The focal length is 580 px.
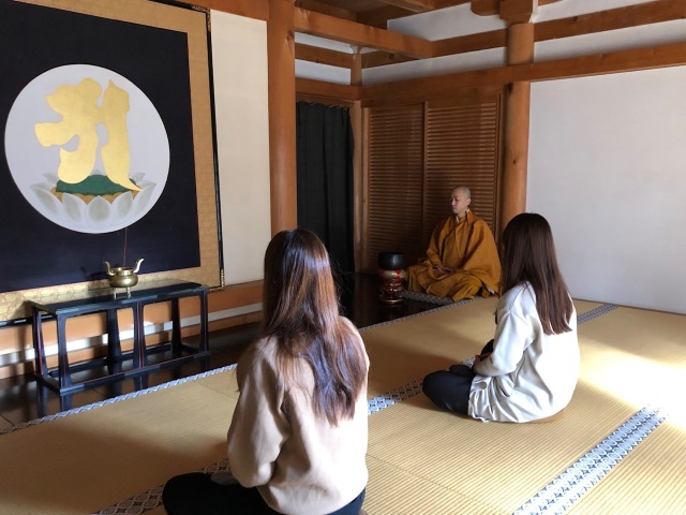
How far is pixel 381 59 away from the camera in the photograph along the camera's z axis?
6.20 m

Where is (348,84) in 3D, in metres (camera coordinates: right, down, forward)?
(0.06, -1.90, 6.36)

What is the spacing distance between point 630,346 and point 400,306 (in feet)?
6.06

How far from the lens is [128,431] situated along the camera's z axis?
244 centimetres

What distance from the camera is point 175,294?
3.44 metres

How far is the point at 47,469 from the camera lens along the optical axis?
6.99 feet

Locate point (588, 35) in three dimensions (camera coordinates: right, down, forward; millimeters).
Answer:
(2004, -1803, 4727)

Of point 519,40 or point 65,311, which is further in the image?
point 519,40

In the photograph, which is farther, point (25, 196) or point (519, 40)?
point (519, 40)

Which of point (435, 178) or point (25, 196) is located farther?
point (435, 178)

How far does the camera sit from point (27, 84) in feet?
10.5

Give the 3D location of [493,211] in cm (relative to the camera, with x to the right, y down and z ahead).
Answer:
(142, -43, 547)

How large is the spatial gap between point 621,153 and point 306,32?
2.71m

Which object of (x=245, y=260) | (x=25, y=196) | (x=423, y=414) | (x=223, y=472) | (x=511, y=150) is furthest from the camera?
(x=511, y=150)

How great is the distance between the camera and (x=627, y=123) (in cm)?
459

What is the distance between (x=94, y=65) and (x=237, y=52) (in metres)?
1.06

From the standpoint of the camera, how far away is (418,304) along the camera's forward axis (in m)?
4.99

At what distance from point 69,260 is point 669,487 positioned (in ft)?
10.4

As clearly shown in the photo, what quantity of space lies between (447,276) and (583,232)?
1201mm

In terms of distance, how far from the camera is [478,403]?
2.43 meters

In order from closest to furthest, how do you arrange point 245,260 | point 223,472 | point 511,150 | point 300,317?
point 300,317 < point 223,472 < point 245,260 < point 511,150

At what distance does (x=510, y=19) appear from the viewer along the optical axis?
511cm

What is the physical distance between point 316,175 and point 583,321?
3.02m
